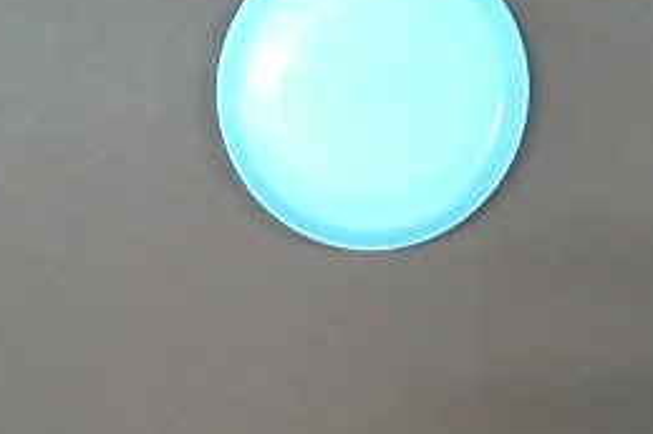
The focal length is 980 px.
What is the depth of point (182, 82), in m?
0.601
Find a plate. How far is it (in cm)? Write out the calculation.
Location: (374, 66)
Edge pixels: (218, 90), (528, 90)
Size in the image = 528 - 218 = 310 px
True size ≈ 18.5 cm
Depth = focal length * true size / size in the image = 980 * 18.5 / 310 = 58.5 cm
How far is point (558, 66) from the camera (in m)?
0.588
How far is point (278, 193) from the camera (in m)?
0.602
